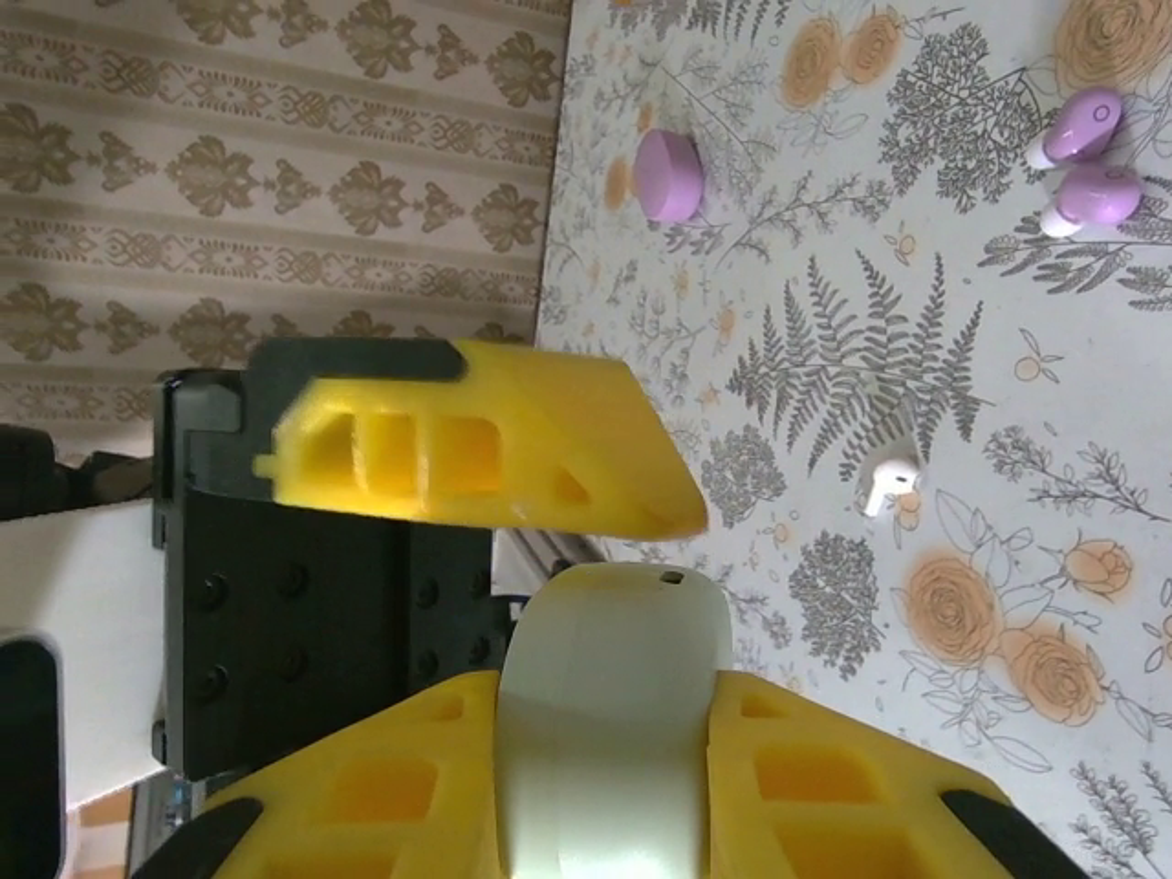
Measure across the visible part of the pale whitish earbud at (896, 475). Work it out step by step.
Actual size ~ 2.3 cm
Edge pixels: (868, 495), (915, 463)
Size in the image = sqrt((915 - 868)**2 + (495 - 463)**2) = 57 px
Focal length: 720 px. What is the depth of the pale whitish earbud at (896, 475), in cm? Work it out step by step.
Distance = focal length * actual size / size in the image = 720 * 2.3 / 57 = 29.1 cm
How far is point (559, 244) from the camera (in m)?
0.642
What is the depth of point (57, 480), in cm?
20.0
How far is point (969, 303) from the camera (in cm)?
25.5
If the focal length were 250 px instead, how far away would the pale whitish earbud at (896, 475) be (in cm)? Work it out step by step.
Distance = focal length * actual size / size in the image = 250 * 2.3 / 57 = 10.1 cm
